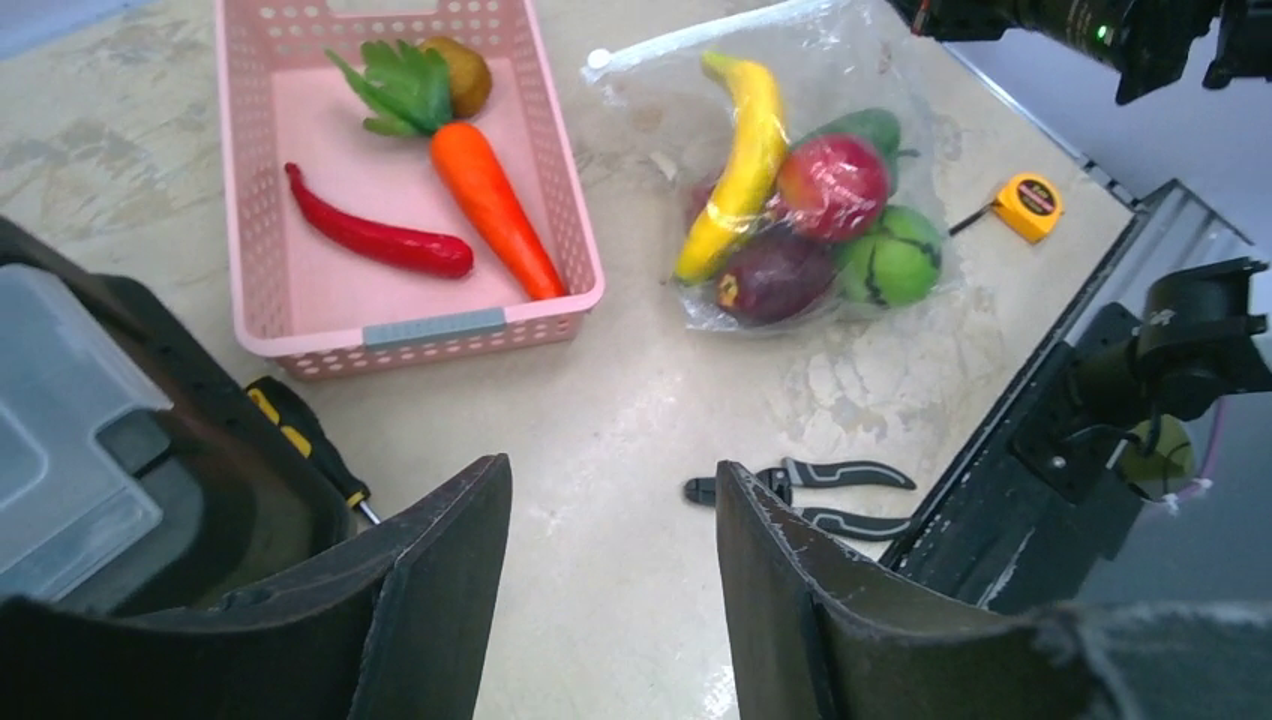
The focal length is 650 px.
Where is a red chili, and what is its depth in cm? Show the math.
Pixel: (375, 239)
Edges: (293, 194), (467, 273)
Size in the image = √((467 − 293)² + (273 − 194)²) = 191 px
True size ≈ 13.5 cm
Depth = focal length × true size / size in the image = 650 × 13.5 / 191 = 45.9 cm
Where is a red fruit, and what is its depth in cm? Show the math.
Pixel: (828, 186)
Edges: (795, 224), (870, 148)
Size in the image = √((870 − 795)² + (224 − 148)²) = 107 px
True size ≈ 7.3 cm
Depth = focal length × true size / size in the image = 650 × 7.3 / 107 = 44.3 cm
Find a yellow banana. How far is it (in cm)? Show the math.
Pixel: (741, 158)
Edges: (725, 256), (750, 61)
Size in the image = √((750 − 725)² + (256 − 61)²) = 197 px
True size ≈ 14.4 cm
Depth = focal length × true size / size in the image = 650 × 14.4 / 197 = 47.5 cm
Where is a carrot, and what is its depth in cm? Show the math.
Pixel: (497, 203)
Edges: (474, 229), (520, 200)
Size in the image = √((520 − 474)² + (229 − 200)²) = 54 px
True size ≈ 3.9 cm
Depth = focal length × true size / size in the image = 650 × 3.9 / 54 = 46.9 cm
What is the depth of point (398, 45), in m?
0.486
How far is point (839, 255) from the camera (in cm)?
46.8
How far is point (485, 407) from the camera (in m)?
0.447
